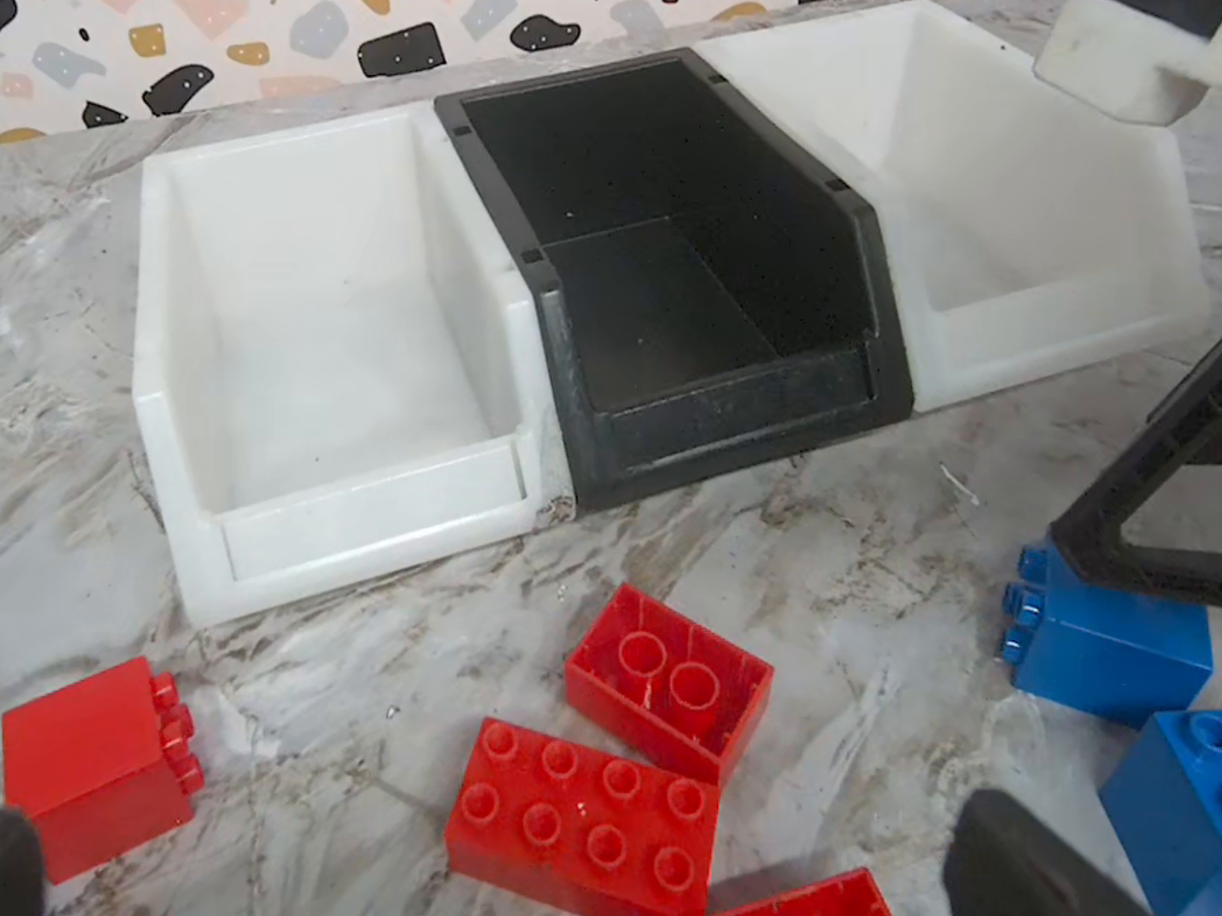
Q: To reach the black bin seen at (x=695, y=247), does the white bin seen at (x=340, y=361) need to go left or right, judging by the image?
A: Right.
Q: Hey, quick question: would the white bin seen at (x=340, y=361) be narrow enough for the gripper if the fingers open to 6.5 centimeters?
A: No.
